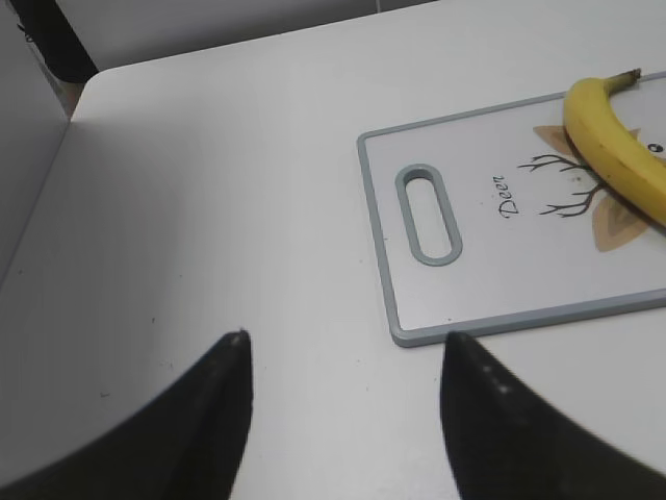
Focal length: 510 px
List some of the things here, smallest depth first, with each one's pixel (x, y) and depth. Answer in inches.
white cutting board: [536, 251], 15.0 in
yellow banana: [591, 123], 15.5 in

